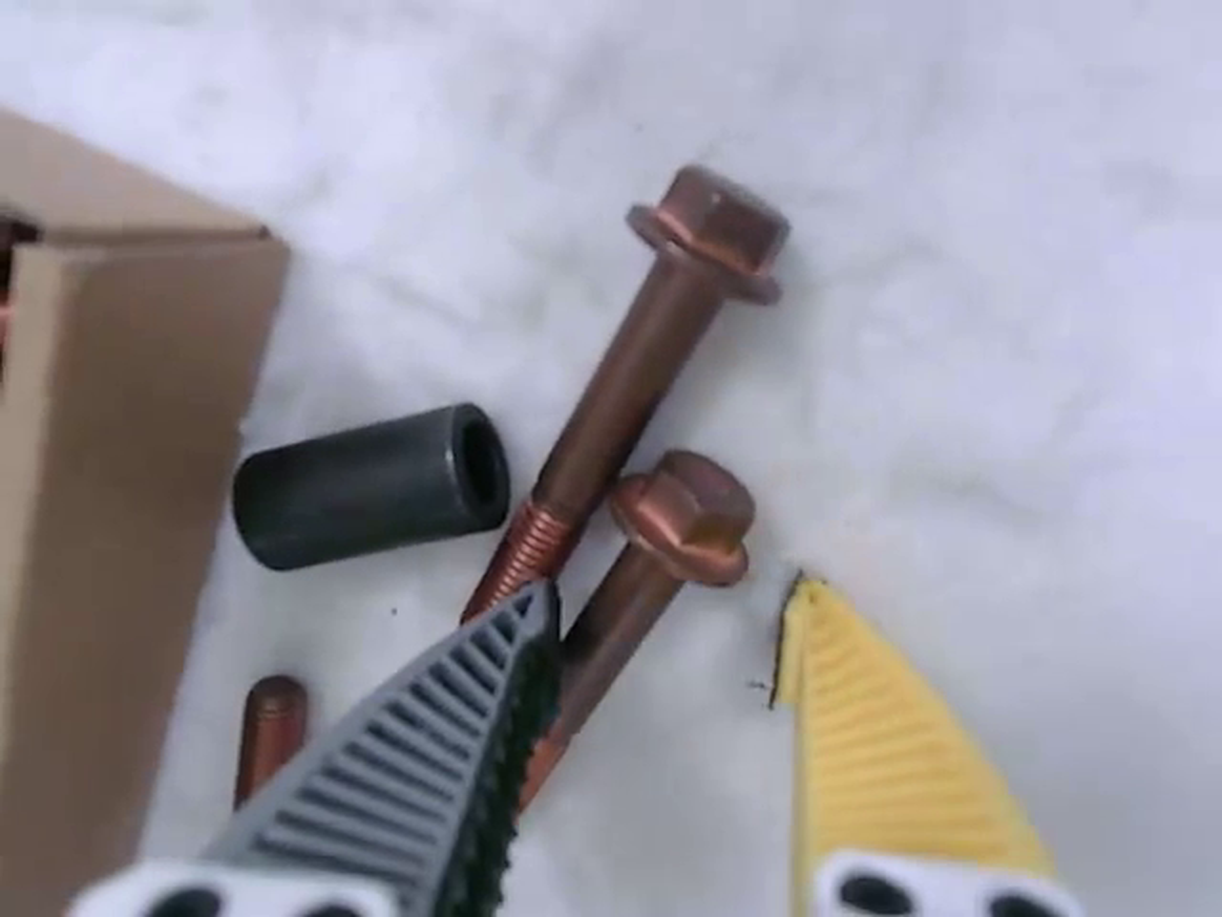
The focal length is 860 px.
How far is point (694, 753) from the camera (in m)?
0.140
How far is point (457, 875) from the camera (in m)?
0.080
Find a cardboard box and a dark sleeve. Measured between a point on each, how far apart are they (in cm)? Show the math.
Cardboard box: pixel (96, 480), depth ≈ 10.7 cm
Dark sleeve: pixel (365, 488), depth ≈ 12.1 cm
Offset in the image plane ≈ 2.9 cm
Depth offset = 12.1 − 10.7 = 1.4 cm
Straight-line distance = √(offset in the image plane² + depth offset²) = √(2.9² + 1.4²) = 3.2 cm
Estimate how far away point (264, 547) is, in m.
0.127
